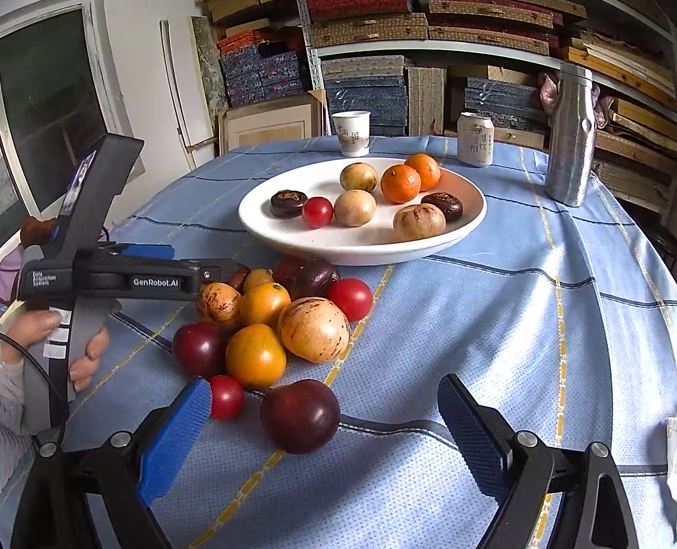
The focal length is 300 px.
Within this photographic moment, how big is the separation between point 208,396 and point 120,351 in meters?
0.175

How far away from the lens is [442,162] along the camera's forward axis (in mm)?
471

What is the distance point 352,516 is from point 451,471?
0.178ft

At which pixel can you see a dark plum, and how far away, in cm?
[300, 415], 12.4 cm

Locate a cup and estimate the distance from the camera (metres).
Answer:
(352,132), 0.506 metres

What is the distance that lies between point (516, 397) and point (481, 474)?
101mm

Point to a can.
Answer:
[475,139]

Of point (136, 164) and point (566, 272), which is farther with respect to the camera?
point (136, 164)

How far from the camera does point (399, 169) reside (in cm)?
30.9

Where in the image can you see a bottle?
(569, 137)

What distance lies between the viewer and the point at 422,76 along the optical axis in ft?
3.563

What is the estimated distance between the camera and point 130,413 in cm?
15.4

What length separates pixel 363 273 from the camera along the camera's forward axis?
0.251m

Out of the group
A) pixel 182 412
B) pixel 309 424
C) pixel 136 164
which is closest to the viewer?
pixel 182 412

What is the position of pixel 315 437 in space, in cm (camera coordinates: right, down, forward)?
(-1.0, 7.5, 12.1)

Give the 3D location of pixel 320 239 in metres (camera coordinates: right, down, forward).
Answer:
(-0.016, -0.033, 0.276)

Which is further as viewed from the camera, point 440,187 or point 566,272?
point 440,187

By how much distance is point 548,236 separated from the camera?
10.59 inches

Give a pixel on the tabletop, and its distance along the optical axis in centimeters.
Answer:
(491, 315), 19.5 centimeters

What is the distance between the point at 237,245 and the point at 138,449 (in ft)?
0.911

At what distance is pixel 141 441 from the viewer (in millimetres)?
60

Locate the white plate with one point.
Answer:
(275, 231)

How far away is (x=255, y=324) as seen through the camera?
0.578ft
